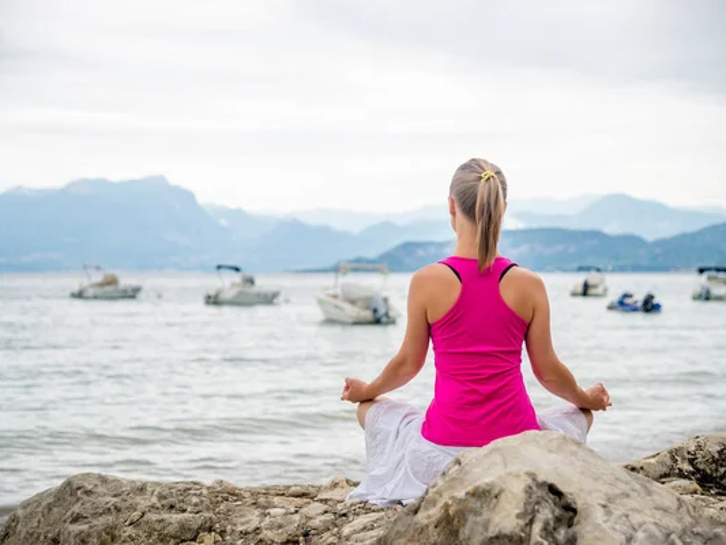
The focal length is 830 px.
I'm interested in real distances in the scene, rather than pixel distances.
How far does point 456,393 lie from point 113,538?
206 centimetres

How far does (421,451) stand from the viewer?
3.90 meters

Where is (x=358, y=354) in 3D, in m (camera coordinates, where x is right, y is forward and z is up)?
(-0.15, 29.48, -2.94)

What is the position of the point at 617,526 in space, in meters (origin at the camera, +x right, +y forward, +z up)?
(0.87, 2.83, -0.87)

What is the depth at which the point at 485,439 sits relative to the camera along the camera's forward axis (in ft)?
12.5

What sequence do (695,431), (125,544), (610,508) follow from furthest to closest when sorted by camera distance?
(695,431)
(125,544)
(610,508)

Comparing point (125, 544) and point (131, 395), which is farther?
point (131, 395)

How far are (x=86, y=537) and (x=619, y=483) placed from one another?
2.85 metres

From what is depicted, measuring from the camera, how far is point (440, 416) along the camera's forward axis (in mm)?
3884

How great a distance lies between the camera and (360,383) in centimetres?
422

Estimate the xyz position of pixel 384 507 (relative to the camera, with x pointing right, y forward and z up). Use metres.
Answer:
(0.11, 4.23, -1.20)

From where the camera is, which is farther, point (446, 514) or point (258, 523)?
point (258, 523)

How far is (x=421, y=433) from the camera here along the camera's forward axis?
399cm

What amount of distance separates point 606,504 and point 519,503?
36 cm

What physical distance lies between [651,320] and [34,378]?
37.9 m

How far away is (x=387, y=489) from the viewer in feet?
13.4

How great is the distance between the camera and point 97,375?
21.9 m

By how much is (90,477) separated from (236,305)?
63.3m

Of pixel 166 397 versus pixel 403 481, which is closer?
pixel 403 481

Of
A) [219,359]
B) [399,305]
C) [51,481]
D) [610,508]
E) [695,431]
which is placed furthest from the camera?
[399,305]

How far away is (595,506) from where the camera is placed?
2.89 m

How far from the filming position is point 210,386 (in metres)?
18.9

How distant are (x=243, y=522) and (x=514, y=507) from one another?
2.34 meters
